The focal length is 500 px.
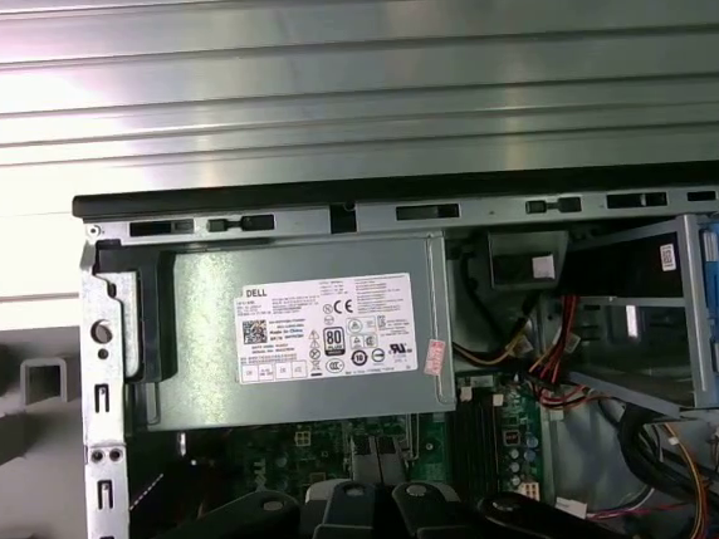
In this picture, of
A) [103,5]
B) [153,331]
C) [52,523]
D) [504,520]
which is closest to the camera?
[504,520]

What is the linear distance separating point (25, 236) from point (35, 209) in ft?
0.07

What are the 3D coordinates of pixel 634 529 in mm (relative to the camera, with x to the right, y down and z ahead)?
(200, 190, 365)

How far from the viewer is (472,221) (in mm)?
213

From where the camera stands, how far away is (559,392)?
0.35 meters

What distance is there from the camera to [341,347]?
0.710 ft

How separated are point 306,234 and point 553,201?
0.11 meters

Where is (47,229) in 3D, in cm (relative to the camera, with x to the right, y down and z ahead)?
(-23.7, -3.1, 36.7)

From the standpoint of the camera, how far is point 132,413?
8.00 inches

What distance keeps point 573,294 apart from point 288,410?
20.6 cm

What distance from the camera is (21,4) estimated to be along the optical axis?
376 mm

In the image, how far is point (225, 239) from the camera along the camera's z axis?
20.7cm

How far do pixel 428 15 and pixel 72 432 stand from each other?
0.42 m

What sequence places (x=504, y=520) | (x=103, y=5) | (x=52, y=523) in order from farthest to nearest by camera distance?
(x=103, y=5) > (x=52, y=523) > (x=504, y=520)

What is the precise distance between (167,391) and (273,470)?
163mm

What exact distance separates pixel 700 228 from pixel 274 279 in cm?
19.2

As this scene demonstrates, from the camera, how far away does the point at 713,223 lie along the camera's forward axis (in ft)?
0.73

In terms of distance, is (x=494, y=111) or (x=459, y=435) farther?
(x=494, y=111)

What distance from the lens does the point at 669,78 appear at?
400 mm

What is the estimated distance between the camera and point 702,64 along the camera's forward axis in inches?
15.82

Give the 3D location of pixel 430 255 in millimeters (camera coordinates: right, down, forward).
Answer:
(31, -6, 220)

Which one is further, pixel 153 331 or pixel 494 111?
pixel 494 111
